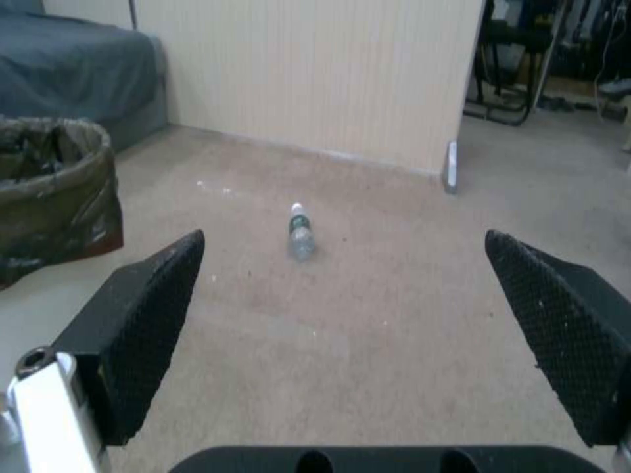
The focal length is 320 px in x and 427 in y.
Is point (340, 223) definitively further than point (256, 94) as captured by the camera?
No

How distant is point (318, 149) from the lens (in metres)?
1.443

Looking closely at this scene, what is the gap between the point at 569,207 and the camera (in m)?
1.181

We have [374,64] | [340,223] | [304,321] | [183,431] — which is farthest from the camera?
[374,64]

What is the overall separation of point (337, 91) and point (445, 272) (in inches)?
30.36

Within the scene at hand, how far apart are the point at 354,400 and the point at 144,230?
644 millimetres

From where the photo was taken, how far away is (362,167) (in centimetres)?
130.5

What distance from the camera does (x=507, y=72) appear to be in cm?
293.8

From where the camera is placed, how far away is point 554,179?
4.615ft

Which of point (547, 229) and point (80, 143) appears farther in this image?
point (547, 229)

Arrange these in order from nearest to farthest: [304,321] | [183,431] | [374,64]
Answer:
[183,431]
[304,321]
[374,64]

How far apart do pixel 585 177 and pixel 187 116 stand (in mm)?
1865

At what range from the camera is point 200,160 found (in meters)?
1.222

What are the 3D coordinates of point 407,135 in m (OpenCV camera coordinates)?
(0.374, -0.312, 1.329)

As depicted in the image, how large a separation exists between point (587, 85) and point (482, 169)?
275.6cm

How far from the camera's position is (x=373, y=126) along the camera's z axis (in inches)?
53.07

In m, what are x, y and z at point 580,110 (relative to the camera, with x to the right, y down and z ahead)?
(2.301, -0.822, 2.781)

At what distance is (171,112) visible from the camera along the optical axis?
1559 mm

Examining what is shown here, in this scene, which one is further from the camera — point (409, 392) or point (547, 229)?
point (547, 229)

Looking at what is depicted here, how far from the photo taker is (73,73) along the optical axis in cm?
97.8

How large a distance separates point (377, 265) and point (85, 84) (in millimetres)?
1009

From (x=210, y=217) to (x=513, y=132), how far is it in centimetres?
192.5

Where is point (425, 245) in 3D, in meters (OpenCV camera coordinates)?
(0.305, 0.019, 0.903)
